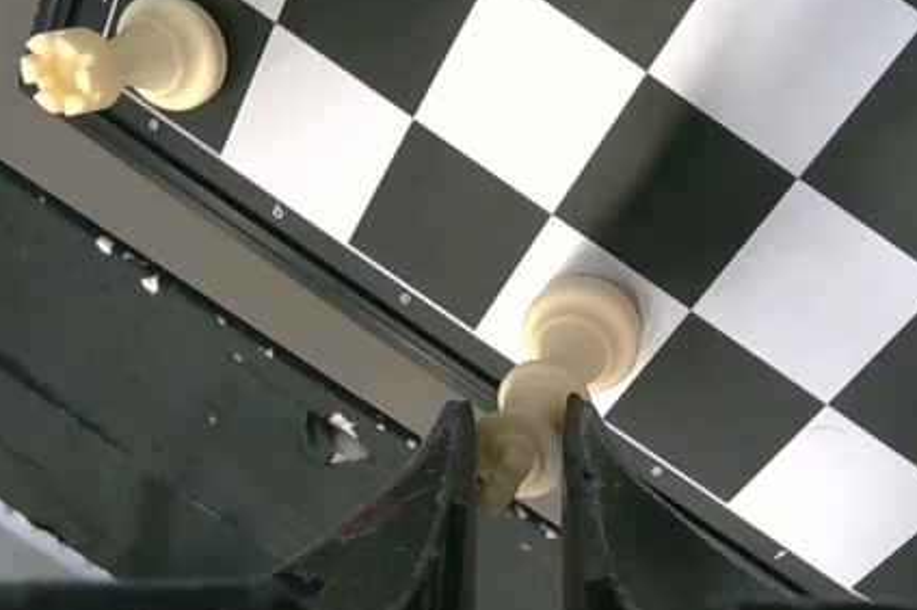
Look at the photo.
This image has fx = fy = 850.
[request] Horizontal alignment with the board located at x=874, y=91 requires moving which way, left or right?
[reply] Right
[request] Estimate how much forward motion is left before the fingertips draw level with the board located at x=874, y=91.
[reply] Around 47mm
